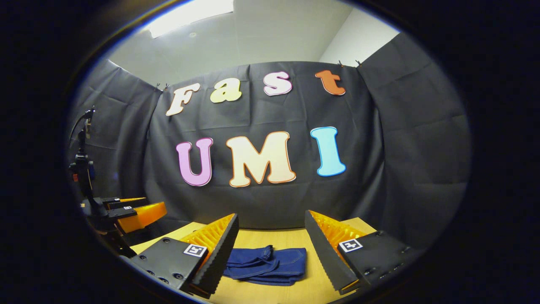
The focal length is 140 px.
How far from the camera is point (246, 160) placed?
2.422ft

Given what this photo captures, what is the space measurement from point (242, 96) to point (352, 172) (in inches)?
33.99

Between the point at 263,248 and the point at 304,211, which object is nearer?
the point at 263,248

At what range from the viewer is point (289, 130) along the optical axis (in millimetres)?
762

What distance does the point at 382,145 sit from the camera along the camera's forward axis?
672mm

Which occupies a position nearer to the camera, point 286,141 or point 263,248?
point 263,248

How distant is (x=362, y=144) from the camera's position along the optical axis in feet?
2.23

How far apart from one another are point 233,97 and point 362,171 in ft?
3.17

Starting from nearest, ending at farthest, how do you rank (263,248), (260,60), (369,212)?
(263,248) → (369,212) → (260,60)

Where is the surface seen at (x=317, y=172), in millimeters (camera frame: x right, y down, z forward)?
(254, 108, 692)

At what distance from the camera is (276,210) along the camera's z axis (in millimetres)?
692

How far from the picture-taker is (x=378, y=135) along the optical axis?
683 mm

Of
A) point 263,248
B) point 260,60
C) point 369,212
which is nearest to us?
point 263,248

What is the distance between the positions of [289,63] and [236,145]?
83.9cm

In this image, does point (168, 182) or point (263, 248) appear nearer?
point (263, 248)

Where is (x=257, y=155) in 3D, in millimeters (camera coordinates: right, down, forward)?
(-73, 2, 742)

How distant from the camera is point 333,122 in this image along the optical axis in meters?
0.74

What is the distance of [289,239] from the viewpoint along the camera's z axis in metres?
0.58

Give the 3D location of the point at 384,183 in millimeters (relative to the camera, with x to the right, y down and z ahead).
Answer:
(772, 220, 653)

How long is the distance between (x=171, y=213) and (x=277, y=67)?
4.936ft

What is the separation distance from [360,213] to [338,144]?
21.06 inches

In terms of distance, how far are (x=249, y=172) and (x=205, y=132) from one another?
0.40m

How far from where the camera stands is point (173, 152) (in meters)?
0.75
